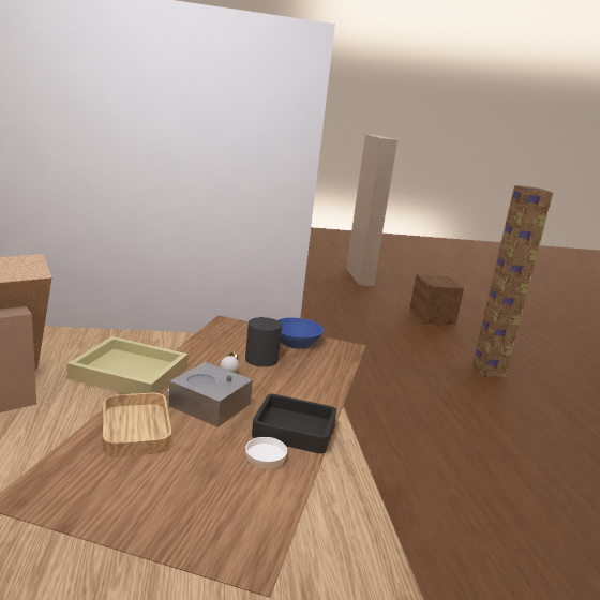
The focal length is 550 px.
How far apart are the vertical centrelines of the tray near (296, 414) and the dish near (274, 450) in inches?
3.1 in.
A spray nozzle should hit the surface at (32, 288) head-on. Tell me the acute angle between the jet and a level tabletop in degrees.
29 deg.
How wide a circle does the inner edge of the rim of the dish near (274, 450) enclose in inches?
2.0 in.
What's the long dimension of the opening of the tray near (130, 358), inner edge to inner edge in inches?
4.9 in.
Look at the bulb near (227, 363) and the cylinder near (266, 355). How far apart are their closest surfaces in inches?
0.8 in.
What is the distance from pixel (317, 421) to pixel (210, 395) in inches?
6.3 in.
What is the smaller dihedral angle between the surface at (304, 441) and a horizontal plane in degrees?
90 deg.
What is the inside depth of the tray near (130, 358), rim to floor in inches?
0.7 in.
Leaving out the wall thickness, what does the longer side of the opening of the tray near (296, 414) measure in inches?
3.7 in.
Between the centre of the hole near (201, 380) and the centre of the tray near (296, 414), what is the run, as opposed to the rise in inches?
5.8 in.
